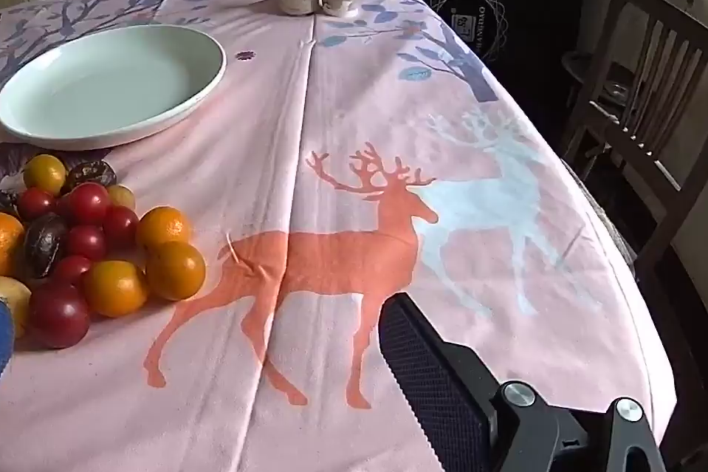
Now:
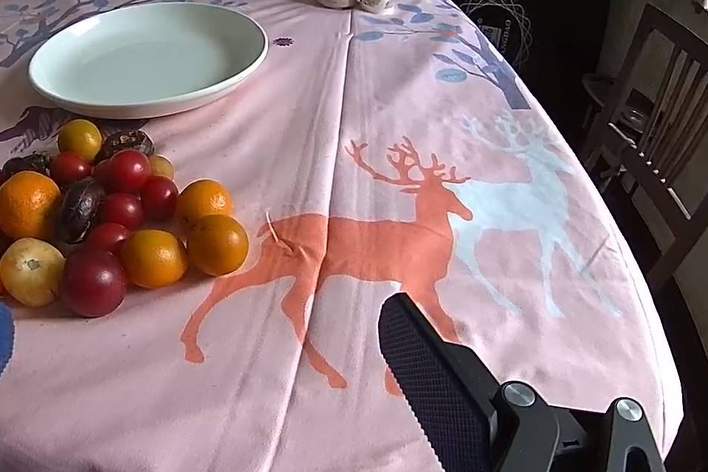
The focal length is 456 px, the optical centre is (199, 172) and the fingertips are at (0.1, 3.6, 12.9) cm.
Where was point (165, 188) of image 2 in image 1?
[125, 217]
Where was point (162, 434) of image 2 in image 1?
[128, 458]
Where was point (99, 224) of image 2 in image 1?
[63, 258]
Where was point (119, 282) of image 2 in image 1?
[82, 313]
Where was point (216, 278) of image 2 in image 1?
[177, 303]
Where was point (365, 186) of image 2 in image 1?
[327, 198]
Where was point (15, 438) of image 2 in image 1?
out of view
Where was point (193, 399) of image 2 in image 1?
[157, 423]
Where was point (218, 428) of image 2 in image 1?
[180, 450]
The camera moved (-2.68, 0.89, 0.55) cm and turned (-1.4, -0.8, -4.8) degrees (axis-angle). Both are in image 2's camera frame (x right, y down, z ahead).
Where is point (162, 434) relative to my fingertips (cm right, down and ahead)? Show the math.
In image 1: (128, 458)
Lens distortion: too large to triangulate
Depth by eye ~ 19.0 cm
Right of the camera ~ -1.7 cm
Down from the camera ~ 12.4 cm
Offset = (right, down, depth) - fingertips = (-1.7, 12.4, 19.0) - (0.1, 3.6, 12.9) = (-1.8, 8.8, 6.1) cm
Would closing now pinch that exact spot? no
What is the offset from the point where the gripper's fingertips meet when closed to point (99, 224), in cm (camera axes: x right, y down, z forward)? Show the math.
In image 1: (63, 258)
Lens distortion: too large to triangulate
Depth by eye ~ 29.7 cm
Right of the camera = (x - centre x) * depth / focal length = (99 - 199) * 29.7 / 456 = -6.5 cm
Down from the camera = (y - centre y) * depth / focal length = (224 - 172) * 29.7 / 456 = 3.4 cm
Offset = (right, down, depth) - fingertips = (-6.5, 3.4, 29.7) - (0.1, 3.6, 12.9) = (-6.6, -0.2, 16.8) cm
Would closing now pinch that exact spot? no
